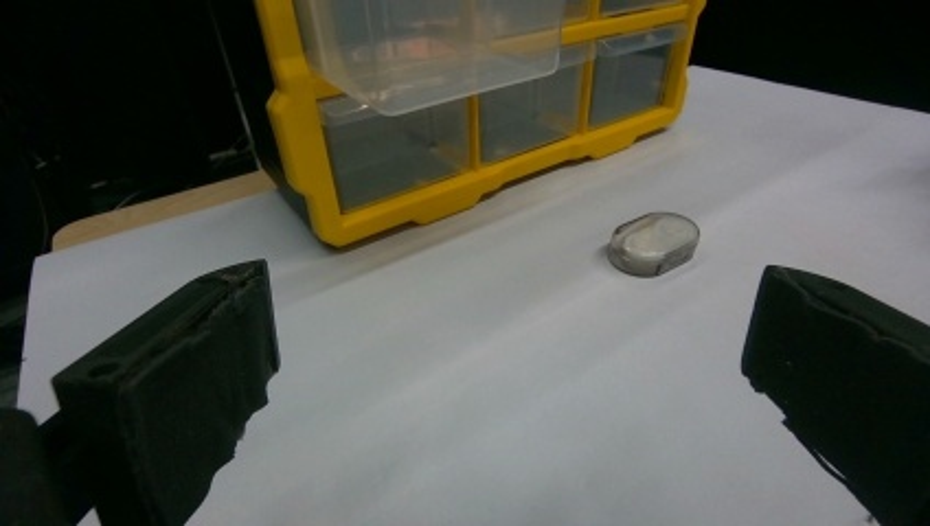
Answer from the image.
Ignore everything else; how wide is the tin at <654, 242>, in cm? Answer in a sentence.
The physical width of the tin at <654, 242> comes out to 5.9 centimeters.
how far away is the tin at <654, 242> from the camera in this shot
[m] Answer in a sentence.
The depth of the tin at <654, 242> is 0.309 meters.
